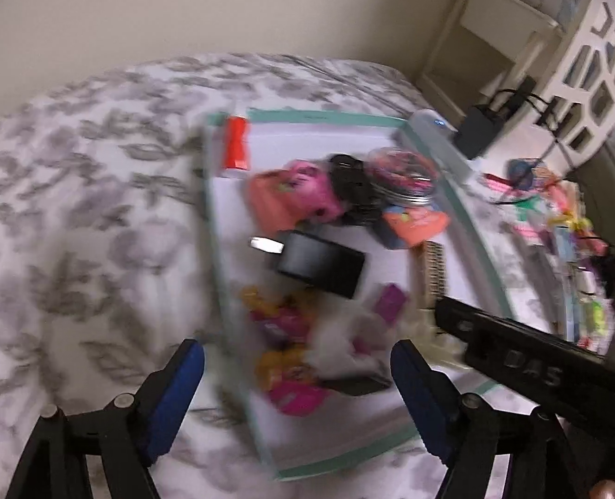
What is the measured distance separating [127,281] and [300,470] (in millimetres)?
168

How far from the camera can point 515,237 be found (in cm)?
30.3

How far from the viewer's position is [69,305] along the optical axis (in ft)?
0.496

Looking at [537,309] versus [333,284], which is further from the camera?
[537,309]

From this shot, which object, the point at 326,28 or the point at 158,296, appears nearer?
the point at 158,296

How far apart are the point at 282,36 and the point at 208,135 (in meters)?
0.312

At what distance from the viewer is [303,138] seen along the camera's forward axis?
0.917 ft

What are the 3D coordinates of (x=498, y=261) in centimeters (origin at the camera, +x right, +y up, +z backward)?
(21.8, -1.0, -27.1)

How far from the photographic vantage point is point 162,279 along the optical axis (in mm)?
181

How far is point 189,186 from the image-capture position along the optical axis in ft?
0.733

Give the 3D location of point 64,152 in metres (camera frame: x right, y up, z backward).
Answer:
(-0.261, 0.112, -0.212)

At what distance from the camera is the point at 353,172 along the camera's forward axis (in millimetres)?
236

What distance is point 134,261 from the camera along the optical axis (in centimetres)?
18.1

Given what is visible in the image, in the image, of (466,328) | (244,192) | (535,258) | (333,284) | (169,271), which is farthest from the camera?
(535,258)

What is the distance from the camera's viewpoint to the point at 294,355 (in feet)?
0.481

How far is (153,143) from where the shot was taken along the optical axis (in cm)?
23.9

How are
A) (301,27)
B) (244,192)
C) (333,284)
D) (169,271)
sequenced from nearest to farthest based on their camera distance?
(333,284), (169,271), (244,192), (301,27)

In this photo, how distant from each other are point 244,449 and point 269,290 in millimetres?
108

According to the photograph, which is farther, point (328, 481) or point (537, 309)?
point (537, 309)

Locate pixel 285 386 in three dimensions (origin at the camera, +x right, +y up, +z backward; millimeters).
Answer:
(-11, -71, -136)

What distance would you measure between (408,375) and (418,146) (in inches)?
10.78

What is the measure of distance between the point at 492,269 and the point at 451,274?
0.138 ft

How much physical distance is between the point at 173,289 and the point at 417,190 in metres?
0.206
